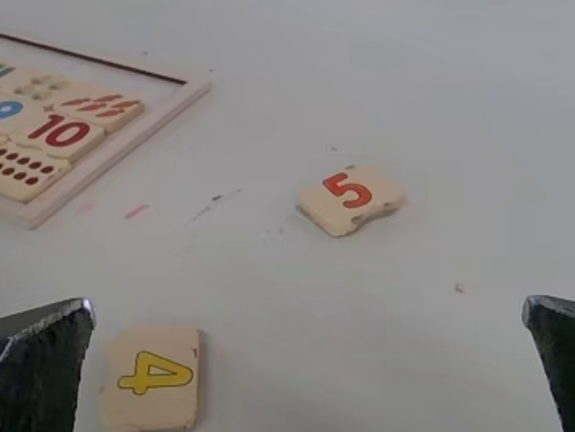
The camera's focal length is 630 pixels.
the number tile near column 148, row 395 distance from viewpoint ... 172 millimetres
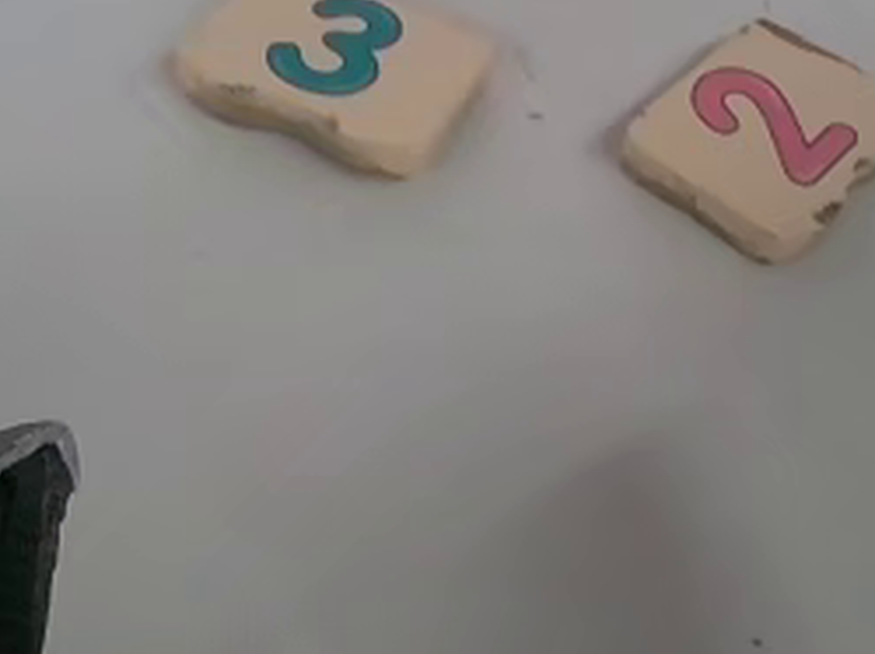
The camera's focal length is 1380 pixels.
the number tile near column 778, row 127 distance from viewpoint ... 175 millimetres
